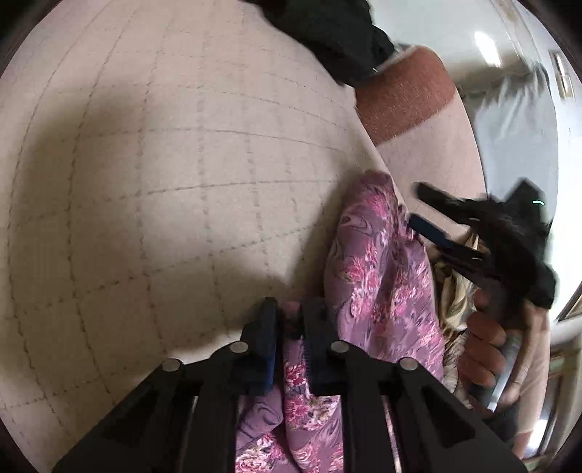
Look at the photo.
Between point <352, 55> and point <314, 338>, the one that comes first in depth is point <314, 338>.
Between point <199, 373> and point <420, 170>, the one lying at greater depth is point <420, 170>.
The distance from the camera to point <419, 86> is 259 mm.
